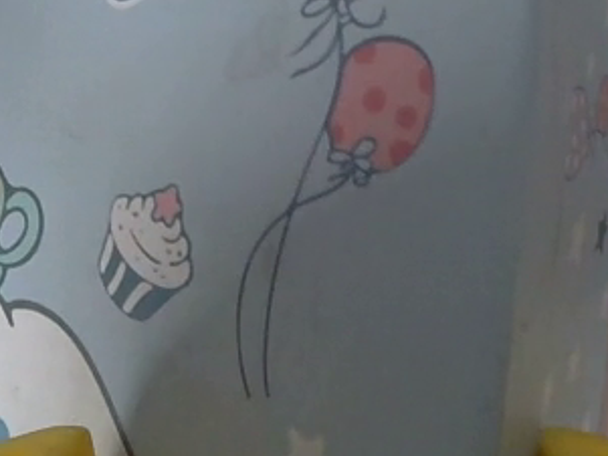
true distance the light-blue cartoon-printed tin at pixel (364, 339) to point (481, 410) = 13 millimetres
the light-blue cartoon-printed tin at pixel (364, 339) observed depth = 78 millimetres
depth reading for point (322, 436) = 82 millimetres
point (99, 350) z-depth = 98 millimetres
point (85, 309) distance from viewpoint = 99 millimetres
point (316, 259) observed depth = 81 millimetres
point (184, 333) observed depth = 91 millimetres
